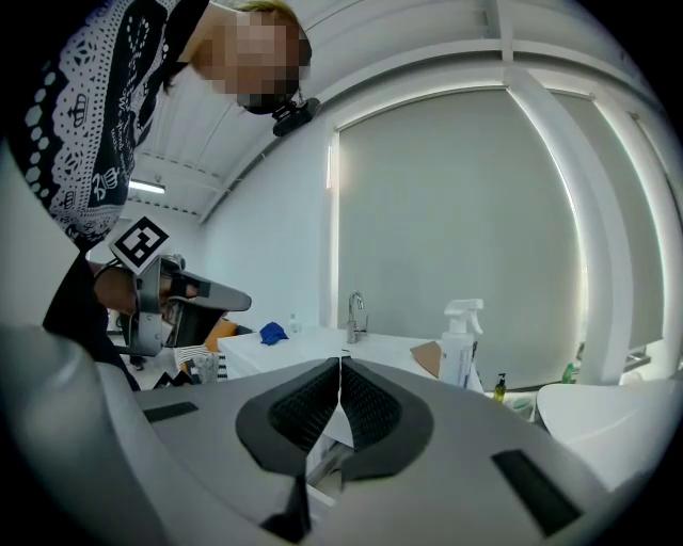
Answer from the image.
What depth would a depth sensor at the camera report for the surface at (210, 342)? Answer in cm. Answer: roughly 138.6 cm
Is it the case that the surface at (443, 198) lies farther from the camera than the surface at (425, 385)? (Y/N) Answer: Y
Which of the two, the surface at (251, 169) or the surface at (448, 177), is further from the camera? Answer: the surface at (251, 169)
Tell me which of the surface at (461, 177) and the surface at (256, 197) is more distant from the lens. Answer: the surface at (256, 197)
